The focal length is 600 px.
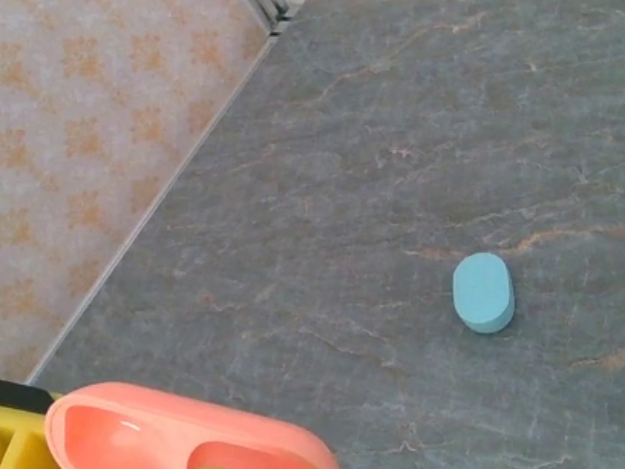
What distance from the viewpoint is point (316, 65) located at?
0.75 m

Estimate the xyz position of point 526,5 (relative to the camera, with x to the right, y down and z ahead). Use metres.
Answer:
(0.212, -0.228, 0.628)

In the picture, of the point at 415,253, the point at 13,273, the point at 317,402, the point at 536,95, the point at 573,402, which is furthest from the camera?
the point at 13,273

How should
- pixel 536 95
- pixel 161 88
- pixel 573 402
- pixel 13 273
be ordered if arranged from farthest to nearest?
1. pixel 161 88
2. pixel 13 273
3. pixel 536 95
4. pixel 573 402

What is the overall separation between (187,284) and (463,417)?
335 mm

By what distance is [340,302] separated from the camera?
20.84 inches

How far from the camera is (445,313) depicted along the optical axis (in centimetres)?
47.5

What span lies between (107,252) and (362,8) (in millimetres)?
462

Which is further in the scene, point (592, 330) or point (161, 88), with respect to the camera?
point (161, 88)

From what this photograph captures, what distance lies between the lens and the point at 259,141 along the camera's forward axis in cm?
72.0

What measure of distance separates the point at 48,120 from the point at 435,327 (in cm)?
52.7

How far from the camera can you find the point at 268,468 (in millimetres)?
100

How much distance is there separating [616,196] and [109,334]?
0.52 meters

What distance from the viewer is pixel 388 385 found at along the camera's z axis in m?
0.46

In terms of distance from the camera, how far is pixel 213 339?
57.8 centimetres

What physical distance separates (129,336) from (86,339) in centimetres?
7.2

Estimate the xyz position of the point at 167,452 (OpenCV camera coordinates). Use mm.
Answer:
(-27, 40, 106)

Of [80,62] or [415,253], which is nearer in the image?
[415,253]

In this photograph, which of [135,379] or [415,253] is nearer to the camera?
[415,253]

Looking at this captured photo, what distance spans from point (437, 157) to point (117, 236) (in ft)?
1.52

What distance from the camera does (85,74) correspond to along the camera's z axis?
73.8cm

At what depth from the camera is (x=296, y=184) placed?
64.6 cm

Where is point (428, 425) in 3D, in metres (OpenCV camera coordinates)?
(0.083, 0.138, 0.431)
